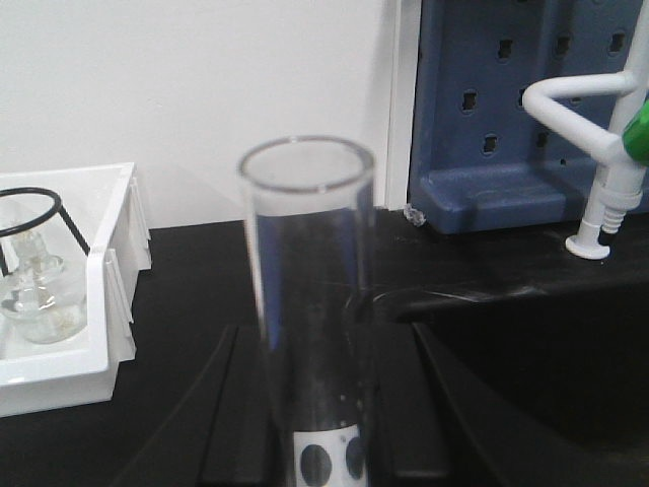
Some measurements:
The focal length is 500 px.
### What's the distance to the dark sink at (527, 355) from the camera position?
52.1 cm.

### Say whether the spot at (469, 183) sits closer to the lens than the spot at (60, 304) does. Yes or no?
No.

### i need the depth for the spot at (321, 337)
9.0 cm.

